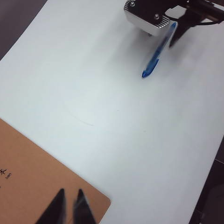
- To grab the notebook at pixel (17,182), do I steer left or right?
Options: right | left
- left
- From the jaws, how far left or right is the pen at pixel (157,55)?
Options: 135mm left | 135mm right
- 135mm right
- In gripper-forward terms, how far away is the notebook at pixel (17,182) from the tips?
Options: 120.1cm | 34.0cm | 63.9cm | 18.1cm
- 18.1cm
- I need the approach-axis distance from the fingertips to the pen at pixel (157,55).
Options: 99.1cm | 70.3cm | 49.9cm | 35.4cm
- 35.4cm
